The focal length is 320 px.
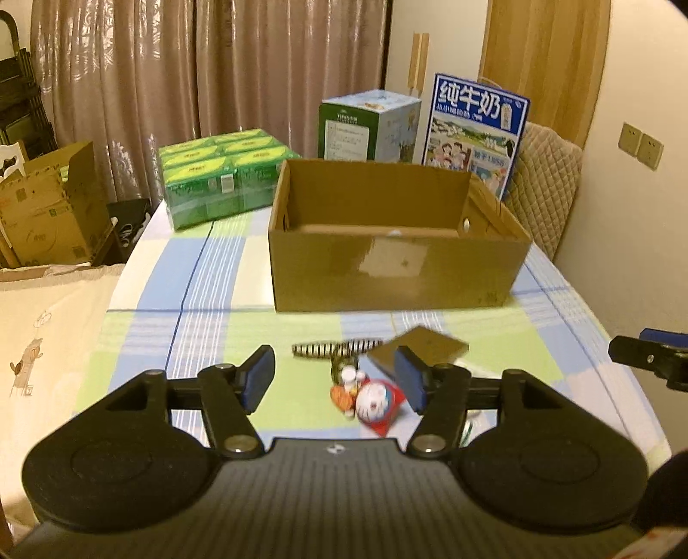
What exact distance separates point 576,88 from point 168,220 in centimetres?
117.4

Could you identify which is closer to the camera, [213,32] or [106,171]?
[213,32]

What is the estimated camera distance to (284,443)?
0.200 feet

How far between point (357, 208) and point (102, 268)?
0.84 metres

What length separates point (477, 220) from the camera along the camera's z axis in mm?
507

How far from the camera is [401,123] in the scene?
2.040 feet

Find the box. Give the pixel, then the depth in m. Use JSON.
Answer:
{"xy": [396, 267], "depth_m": 0.373}

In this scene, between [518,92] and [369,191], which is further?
[518,92]

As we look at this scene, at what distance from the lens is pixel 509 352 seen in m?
0.38

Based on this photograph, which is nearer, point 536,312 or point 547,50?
point 536,312

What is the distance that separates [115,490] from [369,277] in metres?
0.35

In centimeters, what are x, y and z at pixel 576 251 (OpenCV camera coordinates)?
(85.4, -8.0, 90.5)

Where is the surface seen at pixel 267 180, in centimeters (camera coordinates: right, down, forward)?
(-12.8, -17.5, 57.6)

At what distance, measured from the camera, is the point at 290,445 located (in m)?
0.06

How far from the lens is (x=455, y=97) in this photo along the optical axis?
2.003 ft

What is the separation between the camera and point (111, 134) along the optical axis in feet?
4.03

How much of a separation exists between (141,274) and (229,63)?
118.6 centimetres

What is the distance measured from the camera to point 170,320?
0.39 metres
